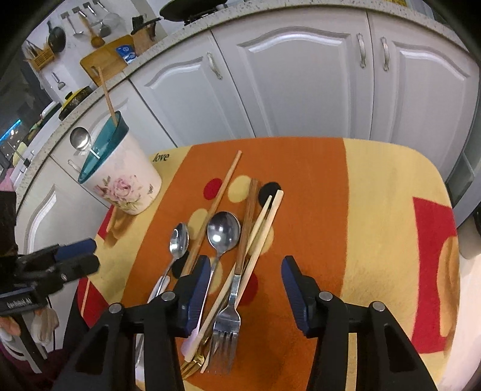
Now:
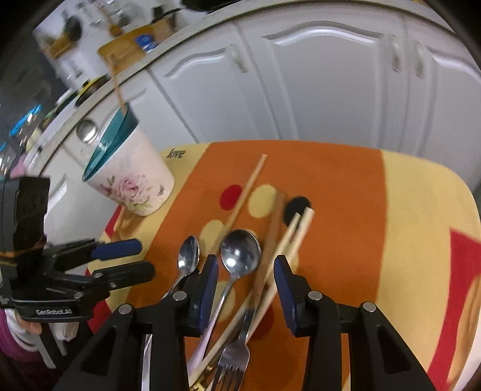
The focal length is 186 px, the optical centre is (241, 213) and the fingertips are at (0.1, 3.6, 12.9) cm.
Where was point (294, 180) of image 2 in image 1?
[266, 169]
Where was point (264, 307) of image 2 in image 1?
[247, 275]
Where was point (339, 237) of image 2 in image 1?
[308, 211]
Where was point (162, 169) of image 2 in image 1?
[151, 170]
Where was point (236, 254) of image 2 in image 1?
[220, 230]
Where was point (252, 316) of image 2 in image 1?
[238, 284]
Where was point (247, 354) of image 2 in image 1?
[238, 318]
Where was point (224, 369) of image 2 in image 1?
[219, 337]
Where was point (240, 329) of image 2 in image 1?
[229, 296]
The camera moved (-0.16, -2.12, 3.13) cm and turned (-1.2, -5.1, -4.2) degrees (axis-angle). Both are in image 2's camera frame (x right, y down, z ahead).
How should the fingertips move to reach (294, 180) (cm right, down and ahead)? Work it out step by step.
Match in image 1: (266, 169)
Lens distortion: small
Without the rotation = (266, 169) rotated by (1.2, 5.1, 4.2) degrees = (287, 167)
Disparity in y = 167 - 180 = -13 px
Pixels from centre = 167 - 213 = -46 px
Depth = (focal length * move down - pixels from centre * move ahead) / disparity = (186 * (-2.12) - (-46) * 3.13) / (-13) = (-394.32 - (-143.98)) / (-13) = -250.34 / (-13) = 19.3 cm
Right of the camera ≈ 5.7 cm
Down from the camera ≈ -3.6 cm
From the fingertips = (right, down, depth) - fingertips = (5.7, -3.6, 19.3) - (0.1, 3.6, 12.9) = (5.6, -7.2, 6.4) cm
Between the fingers? no
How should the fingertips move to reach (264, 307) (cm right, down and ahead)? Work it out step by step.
Match in image 1: (247, 275)
Lens distortion: too large to triangulate
Estimated depth ≈ 13.4 cm
Right of the camera ≈ 1.8 cm
Down from the camera ≈ 7.5 cm
From the fingertips = (right, down, depth) - fingertips = (1.8, 7.5, 13.4) - (0.1, 3.6, 12.9) = (1.7, 3.9, 0.5) cm
Between the fingers? no
